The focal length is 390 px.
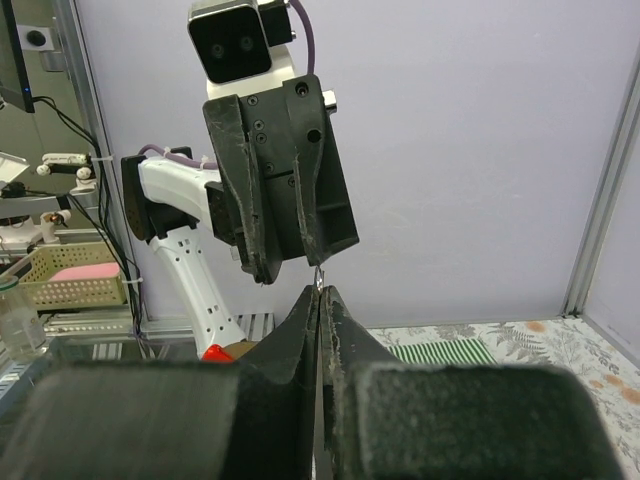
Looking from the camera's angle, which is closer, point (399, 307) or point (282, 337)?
point (282, 337)

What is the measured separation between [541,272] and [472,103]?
1.432 ft

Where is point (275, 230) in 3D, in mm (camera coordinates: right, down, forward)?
(-28, -8, 229)

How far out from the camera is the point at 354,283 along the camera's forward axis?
890 millimetres

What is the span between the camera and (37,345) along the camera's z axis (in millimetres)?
762

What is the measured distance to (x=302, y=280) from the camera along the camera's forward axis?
2.888 feet

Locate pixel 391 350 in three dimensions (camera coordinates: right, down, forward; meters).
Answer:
(0.136, 0.213, 0.784)

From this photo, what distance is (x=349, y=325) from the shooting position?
0.102m

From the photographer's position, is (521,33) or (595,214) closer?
(521,33)

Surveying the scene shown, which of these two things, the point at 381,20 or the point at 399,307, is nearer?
the point at 381,20

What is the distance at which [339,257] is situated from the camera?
0.864m

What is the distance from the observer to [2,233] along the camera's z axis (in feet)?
3.914

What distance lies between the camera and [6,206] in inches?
28.21

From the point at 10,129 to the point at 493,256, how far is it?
8.011ft

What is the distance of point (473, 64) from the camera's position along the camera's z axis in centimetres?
71.7

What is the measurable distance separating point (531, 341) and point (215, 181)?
735mm

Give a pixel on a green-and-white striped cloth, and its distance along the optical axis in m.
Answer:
(440, 352), 0.773 m

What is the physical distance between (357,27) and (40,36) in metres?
0.521

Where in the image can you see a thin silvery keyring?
(318, 279)
